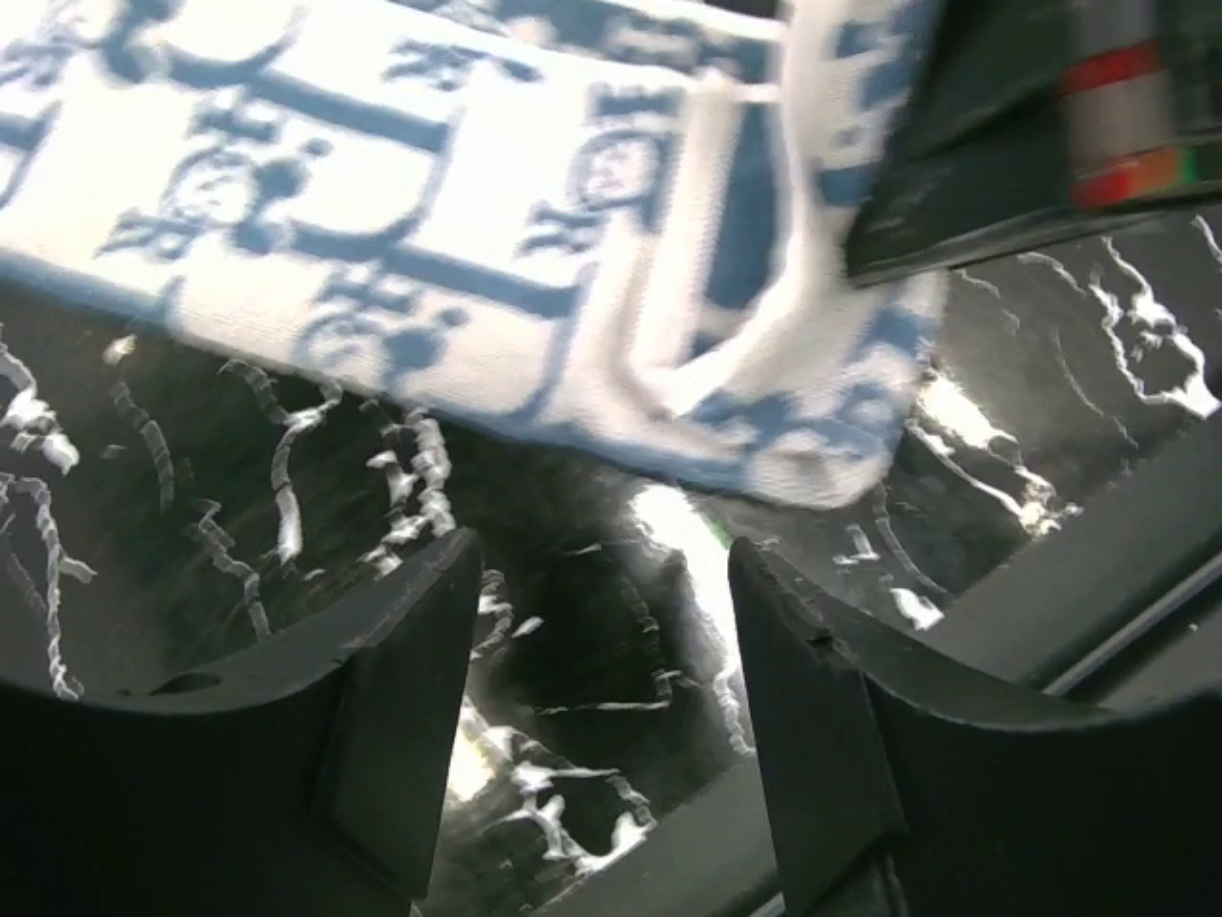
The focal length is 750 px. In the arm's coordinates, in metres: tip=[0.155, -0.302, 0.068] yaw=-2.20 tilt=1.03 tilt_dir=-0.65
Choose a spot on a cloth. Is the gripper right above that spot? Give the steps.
Cloth: at (545, 220)
Going straight down, the gripper lands at: (596, 569)
Error right in the picture ≈ -0.017 m
Error up in the picture ≈ 0.096 m
Picture right, in the arm's axes = (cos(yaw), sin(yaw)) = (cos(-2.20), sin(-2.20)) = (-0.589, -0.808)
Picture up, in the arm's axes = (-sin(yaw), cos(yaw)) = (0.808, -0.589)
Move = error right × picture right + error up × picture up = -0.017 × (-0.589, -0.808) + 0.096 × (0.808, -0.589) = (0.088, -0.043) m
Target = tip + move = (0.155, -0.302) + (0.088, -0.043) = (0.243, -0.345) m
Distance to move = √(0.088² + (-0.043)²) = 0.098 m
Lined up (within 0.02 m)? 0.098 ≥ 0.02, so no
